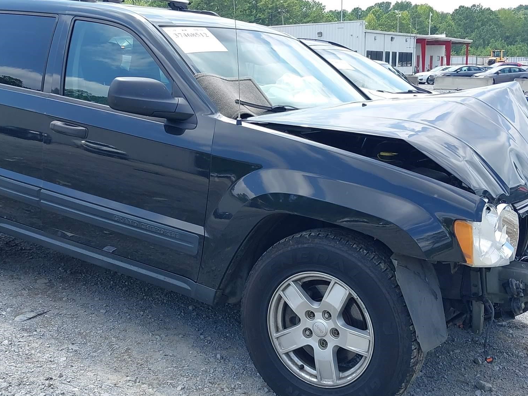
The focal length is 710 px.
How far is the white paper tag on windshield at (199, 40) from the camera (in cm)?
421.1
